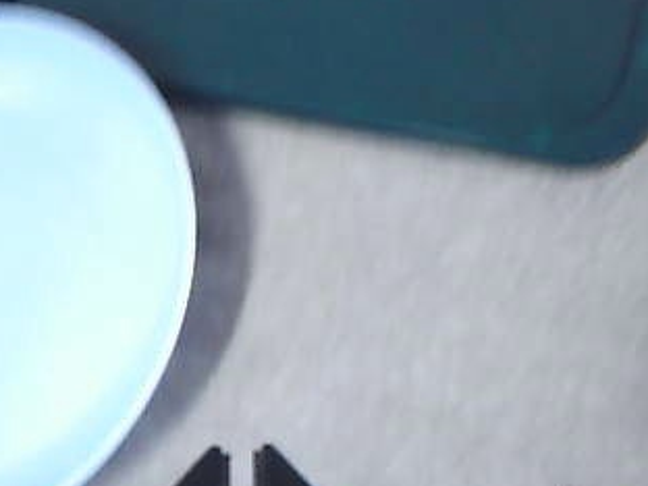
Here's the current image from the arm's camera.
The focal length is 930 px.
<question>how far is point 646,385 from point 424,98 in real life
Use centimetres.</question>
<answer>11.1 centimetres</answer>
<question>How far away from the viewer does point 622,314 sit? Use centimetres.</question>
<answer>28.1 centimetres</answer>
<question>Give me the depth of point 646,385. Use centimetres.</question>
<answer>27.3 centimetres</answer>
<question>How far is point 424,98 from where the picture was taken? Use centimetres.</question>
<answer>31.2 centimetres</answer>
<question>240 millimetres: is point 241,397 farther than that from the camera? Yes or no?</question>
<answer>Yes</answer>
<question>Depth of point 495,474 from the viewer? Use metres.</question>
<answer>0.275 metres</answer>
